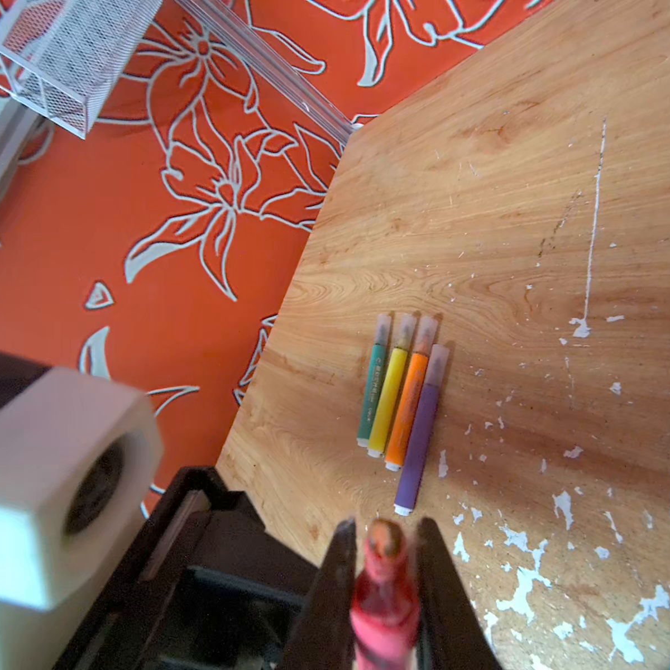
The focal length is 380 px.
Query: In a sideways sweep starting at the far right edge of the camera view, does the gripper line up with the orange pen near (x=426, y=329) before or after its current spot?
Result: Before
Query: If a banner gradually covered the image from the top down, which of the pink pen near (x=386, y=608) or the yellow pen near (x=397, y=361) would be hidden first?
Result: The yellow pen
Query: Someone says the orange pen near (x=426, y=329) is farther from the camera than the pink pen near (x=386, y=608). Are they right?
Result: Yes
